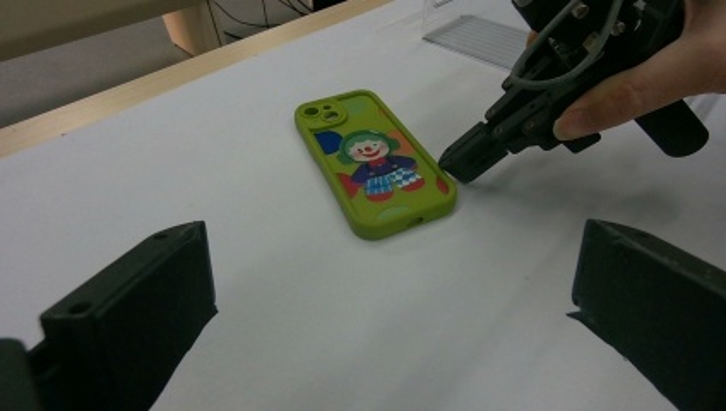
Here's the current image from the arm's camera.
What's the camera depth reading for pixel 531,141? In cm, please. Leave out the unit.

21.9

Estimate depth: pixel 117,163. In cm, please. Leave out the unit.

28.9

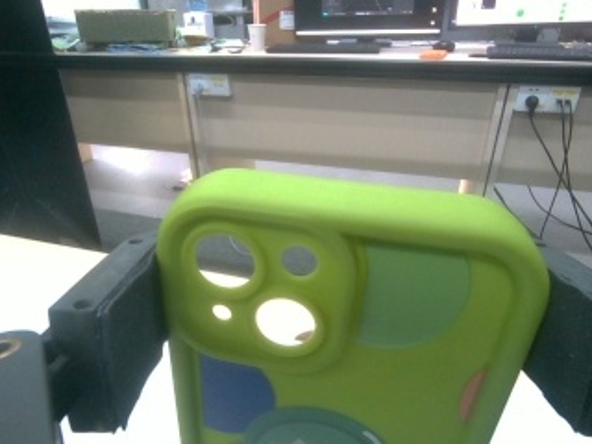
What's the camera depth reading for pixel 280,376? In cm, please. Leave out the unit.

9.0

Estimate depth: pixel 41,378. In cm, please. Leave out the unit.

5.5

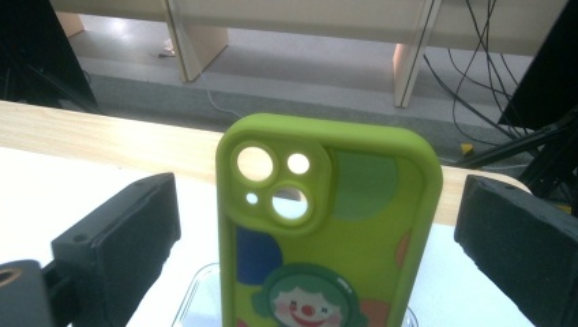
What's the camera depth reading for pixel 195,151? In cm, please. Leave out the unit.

34.1

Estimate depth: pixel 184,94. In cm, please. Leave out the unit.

163.0

